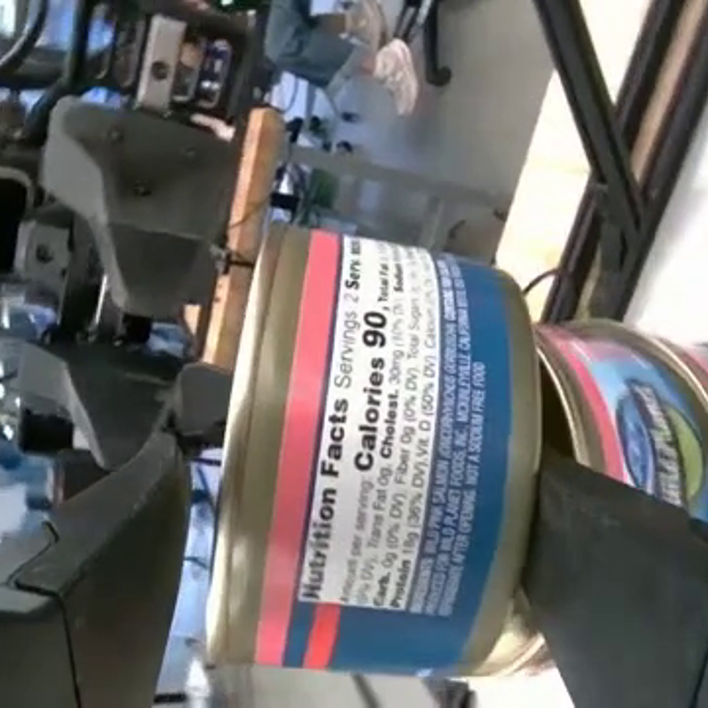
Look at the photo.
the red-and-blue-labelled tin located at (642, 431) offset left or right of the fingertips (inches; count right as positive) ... +2
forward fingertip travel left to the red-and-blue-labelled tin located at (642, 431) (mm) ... 12
